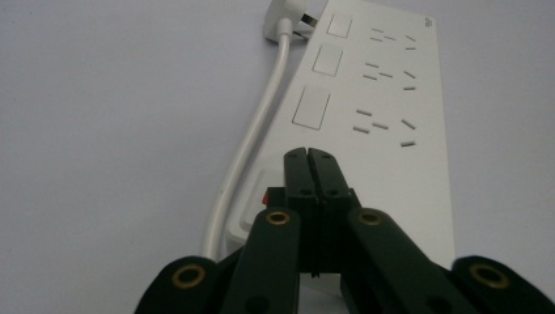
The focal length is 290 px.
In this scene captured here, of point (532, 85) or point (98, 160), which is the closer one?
point (98, 160)

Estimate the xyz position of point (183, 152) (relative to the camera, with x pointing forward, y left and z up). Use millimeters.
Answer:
(153, 51, 3)

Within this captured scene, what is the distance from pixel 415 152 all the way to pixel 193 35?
181 millimetres

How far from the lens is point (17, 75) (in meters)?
0.178

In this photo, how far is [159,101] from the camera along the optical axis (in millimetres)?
174

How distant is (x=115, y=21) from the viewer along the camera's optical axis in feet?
0.728

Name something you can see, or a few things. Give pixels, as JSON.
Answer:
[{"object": "little red switch", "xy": [266, 195]}]

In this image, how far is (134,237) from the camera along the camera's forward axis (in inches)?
4.88

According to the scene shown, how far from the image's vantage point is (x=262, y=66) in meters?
0.204

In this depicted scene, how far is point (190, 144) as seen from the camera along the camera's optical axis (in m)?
0.157

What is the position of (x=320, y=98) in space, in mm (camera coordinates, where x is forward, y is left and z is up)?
(151, -22, 31)

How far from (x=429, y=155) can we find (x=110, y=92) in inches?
7.30

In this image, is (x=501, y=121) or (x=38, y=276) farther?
(x=501, y=121)

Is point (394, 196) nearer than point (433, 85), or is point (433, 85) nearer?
point (394, 196)

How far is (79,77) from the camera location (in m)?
0.181

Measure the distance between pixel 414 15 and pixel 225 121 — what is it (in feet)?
0.559

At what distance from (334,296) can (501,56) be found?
0.260 m

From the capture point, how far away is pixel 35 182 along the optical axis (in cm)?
13.5
